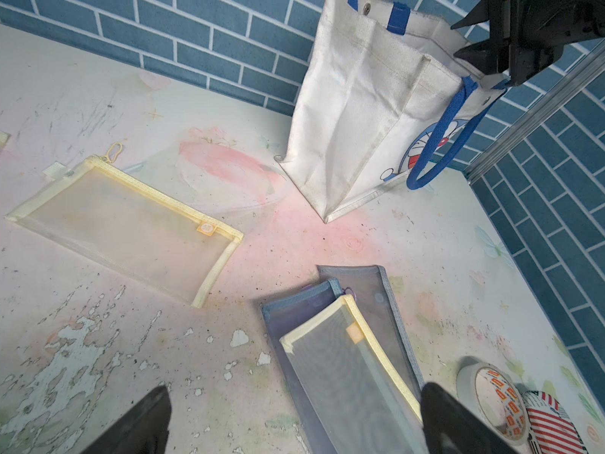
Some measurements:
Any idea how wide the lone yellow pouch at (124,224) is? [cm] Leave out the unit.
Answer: 11.6
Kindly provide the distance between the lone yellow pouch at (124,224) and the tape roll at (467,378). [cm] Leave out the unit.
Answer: 48.7
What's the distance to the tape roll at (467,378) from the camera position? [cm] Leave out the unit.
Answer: 35.2
